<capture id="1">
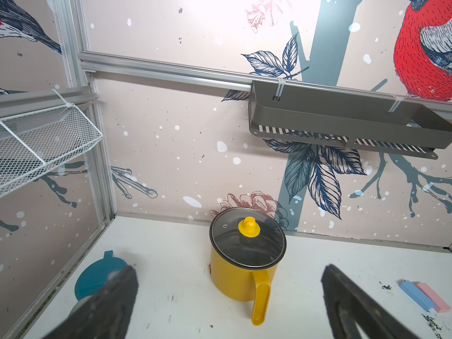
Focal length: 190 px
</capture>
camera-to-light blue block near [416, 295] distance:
18.7 inches.
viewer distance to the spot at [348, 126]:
13.8 inches.
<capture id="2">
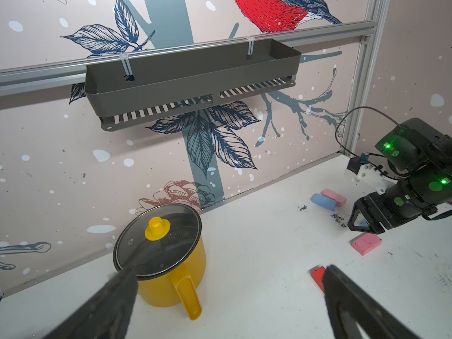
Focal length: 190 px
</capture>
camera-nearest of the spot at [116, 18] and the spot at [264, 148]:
The spot at [116, 18].
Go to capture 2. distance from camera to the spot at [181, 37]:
17.0 inches.
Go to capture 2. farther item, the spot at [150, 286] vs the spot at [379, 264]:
The spot at [379, 264].
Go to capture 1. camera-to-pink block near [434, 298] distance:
18.5 inches.
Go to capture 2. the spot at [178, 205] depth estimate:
17.8 inches.
